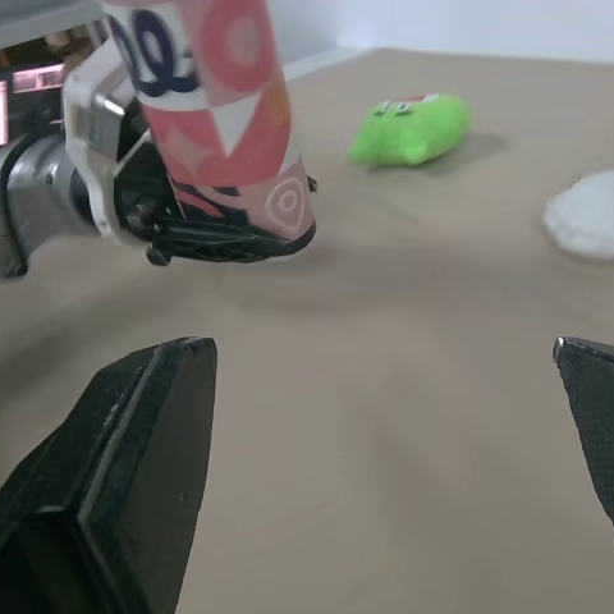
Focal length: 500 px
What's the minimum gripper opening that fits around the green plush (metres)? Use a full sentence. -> The green plush is roughly 0.055m across.
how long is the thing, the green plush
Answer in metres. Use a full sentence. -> The longest side of the green plush is approximately 0.107m.
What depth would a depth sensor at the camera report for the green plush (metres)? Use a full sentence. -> By my estimate, the green plush is 0.432m from the camera.
